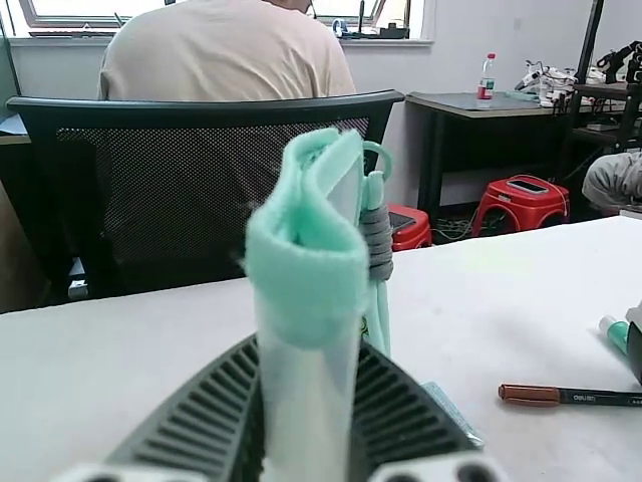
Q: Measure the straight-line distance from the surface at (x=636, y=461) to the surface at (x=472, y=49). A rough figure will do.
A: About 2.4 metres.
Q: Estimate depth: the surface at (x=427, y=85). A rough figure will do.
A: The camera is 2.3 metres from the surface at (x=427, y=85).
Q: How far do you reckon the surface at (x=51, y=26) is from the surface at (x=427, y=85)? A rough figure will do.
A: About 1.7 metres.
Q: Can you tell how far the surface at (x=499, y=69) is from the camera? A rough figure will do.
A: Depth: 2.3 metres.
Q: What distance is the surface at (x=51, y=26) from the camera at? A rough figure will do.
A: Its depth is about 1.7 metres.
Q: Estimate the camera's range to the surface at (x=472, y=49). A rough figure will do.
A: It's about 2.3 metres away.
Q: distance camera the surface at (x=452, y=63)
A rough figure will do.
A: It's about 2.3 metres away.
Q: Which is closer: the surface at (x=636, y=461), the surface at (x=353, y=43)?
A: The surface at (x=636, y=461) is closer.
